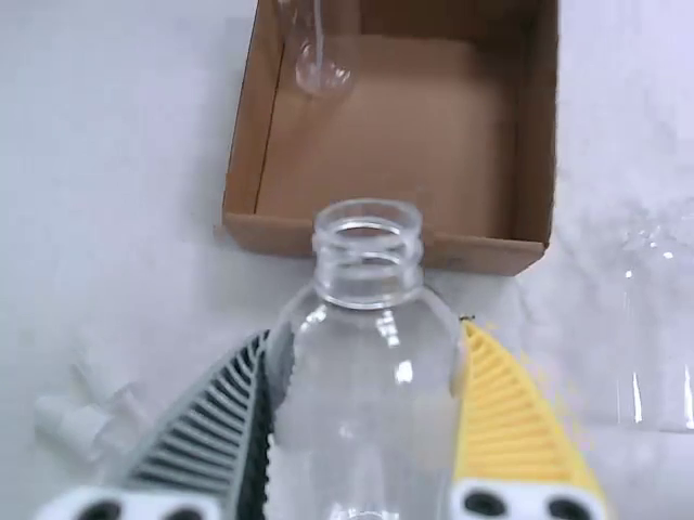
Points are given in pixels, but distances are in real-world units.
The segment joining pixel (454, 104) and pixel (395, 134) has a length of 4 centimetres.
Seen from the camera, pixel (454, 104) lies at a depth of 28 centimetres.
Measured in 3D, the distance from pixel (652, 23) to pixel (595, 328) is 18 centimetres.
The camera sees pixel (84, 103) at a depth of 28 centimetres.
From the lens, pixel (594, 66) is about 27 centimetres away.
The distance from the camera to pixel (652, 23) comes out to 28 centimetres.
Pixel (395, 134) appears at a camera distance of 28 centimetres.
